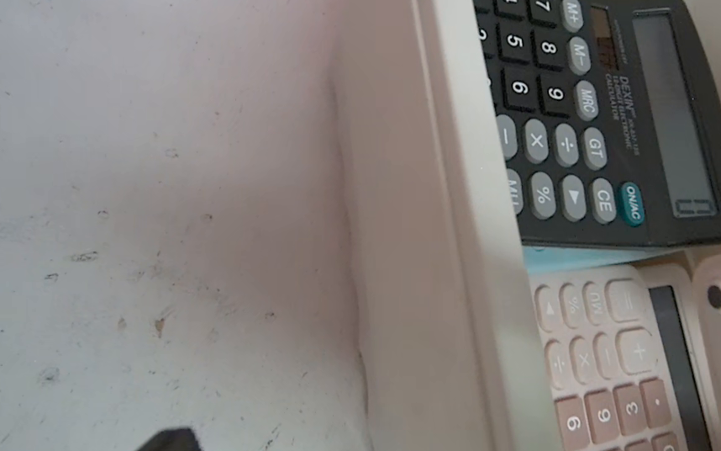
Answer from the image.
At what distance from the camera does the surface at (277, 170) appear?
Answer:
It's roughly 262 mm from the lens.
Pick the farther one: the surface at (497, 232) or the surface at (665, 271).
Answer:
That would be the surface at (665, 271).
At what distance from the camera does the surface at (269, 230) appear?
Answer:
That's 254 mm.
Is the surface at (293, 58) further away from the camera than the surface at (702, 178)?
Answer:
Yes
